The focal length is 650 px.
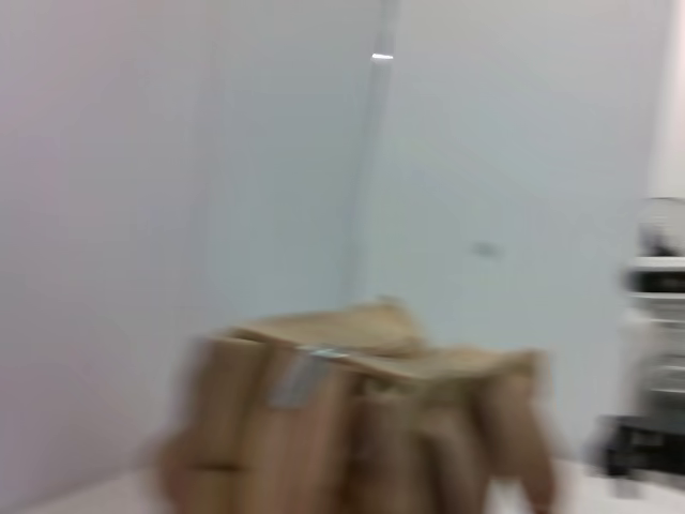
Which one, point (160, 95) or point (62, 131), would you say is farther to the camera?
point (160, 95)

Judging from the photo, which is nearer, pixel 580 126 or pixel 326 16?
pixel 326 16

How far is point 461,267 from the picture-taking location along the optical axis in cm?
98.4

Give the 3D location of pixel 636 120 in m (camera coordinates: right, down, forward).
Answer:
(0.400, -0.186, 0.877)

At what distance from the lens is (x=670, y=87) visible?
859 millimetres

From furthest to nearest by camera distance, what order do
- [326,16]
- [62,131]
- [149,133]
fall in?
[326,16]
[149,133]
[62,131]

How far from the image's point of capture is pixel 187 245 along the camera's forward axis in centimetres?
64.2

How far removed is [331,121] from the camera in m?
0.842

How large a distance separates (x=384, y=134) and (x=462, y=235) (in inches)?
7.69

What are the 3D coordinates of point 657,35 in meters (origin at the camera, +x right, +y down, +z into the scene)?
(0.424, -0.295, 0.865)

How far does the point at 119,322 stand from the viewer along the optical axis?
1.905 feet

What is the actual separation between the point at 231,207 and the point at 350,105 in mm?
277

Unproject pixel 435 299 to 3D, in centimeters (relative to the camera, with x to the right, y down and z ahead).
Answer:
(15.4, 6.1, 100.4)

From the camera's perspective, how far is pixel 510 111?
0.950 metres

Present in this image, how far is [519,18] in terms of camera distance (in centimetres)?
94.3

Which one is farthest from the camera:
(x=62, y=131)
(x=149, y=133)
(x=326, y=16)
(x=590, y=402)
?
(x=590, y=402)

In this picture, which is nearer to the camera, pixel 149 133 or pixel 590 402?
pixel 149 133

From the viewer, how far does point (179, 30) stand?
59.3 centimetres

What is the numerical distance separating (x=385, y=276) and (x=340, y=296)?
0.128 m

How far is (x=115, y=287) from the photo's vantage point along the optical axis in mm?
572

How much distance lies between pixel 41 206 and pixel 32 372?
13.0 cm

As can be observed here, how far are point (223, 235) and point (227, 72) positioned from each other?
0.165 m

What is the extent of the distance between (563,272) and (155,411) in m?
0.583
